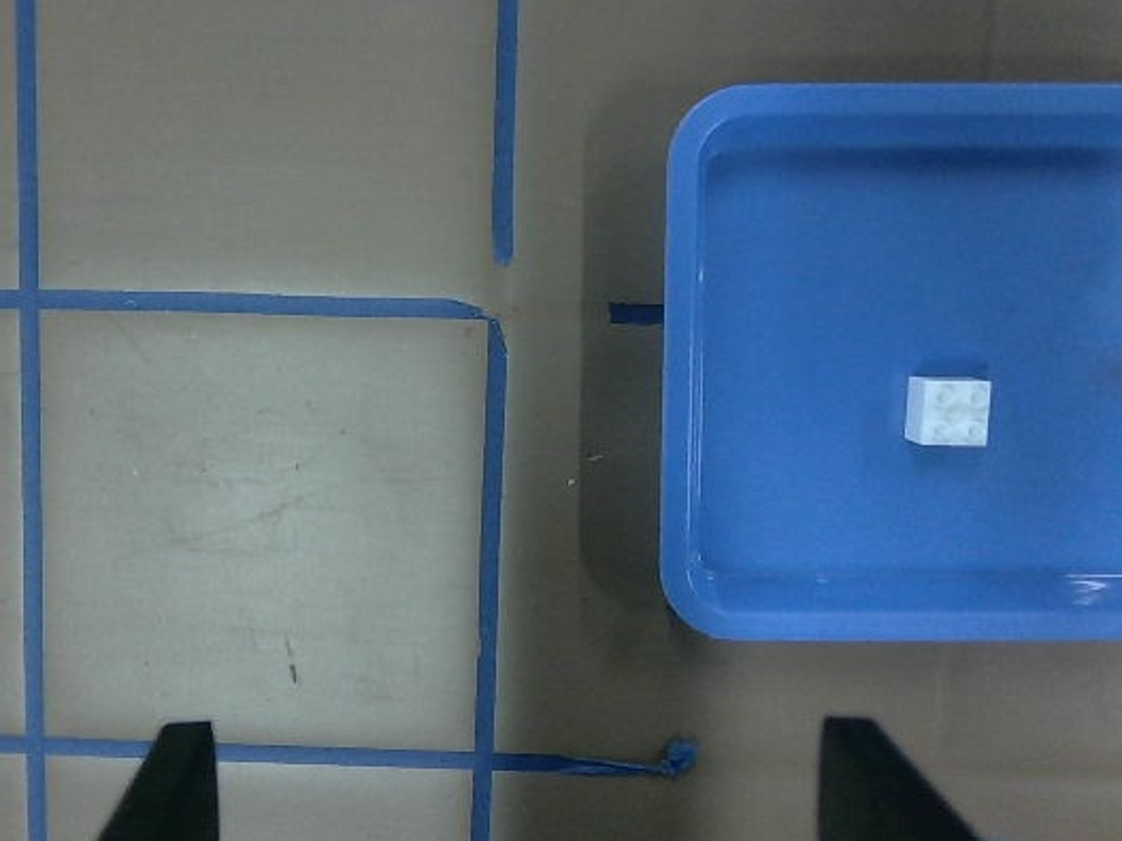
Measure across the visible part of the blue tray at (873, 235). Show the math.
True size ≈ 26.2 cm
Edges: (891, 86), (891, 637)
Size in pixels = 637 - 86 = 551 px
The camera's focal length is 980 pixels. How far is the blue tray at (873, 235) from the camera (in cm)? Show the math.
Depth = focal length × true size / size in pixels = 980 × 26.2 / 551 = 46.6 cm
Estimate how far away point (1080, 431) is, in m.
0.497
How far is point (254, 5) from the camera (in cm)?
49.0
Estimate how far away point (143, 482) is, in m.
0.515
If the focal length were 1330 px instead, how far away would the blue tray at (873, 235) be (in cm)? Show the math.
Depth = focal length × true size / size in pixels = 1330 × 26.2 / 551 = 63.2 cm
